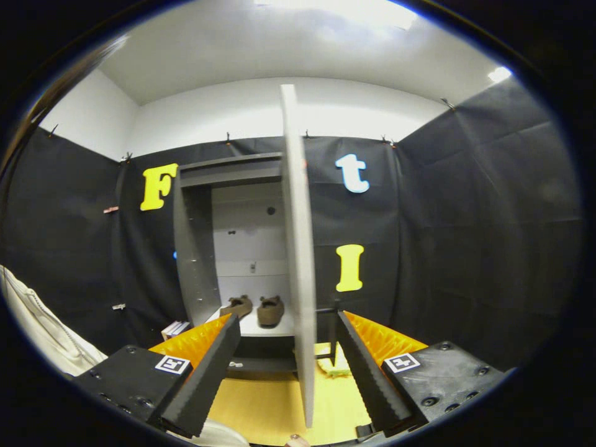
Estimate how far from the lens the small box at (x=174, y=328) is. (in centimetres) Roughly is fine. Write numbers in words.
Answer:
sixty centimetres
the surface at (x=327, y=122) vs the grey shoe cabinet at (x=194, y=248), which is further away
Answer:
the surface at (x=327, y=122)
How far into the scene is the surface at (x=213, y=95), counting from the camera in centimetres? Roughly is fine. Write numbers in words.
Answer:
one hundred seven centimetres
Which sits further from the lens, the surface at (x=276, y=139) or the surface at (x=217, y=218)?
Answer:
the surface at (x=276, y=139)
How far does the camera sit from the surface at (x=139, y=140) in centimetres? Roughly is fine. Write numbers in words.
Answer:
ninety-seven centimetres
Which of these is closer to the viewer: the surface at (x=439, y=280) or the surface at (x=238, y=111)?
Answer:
the surface at (x=439, y=280)
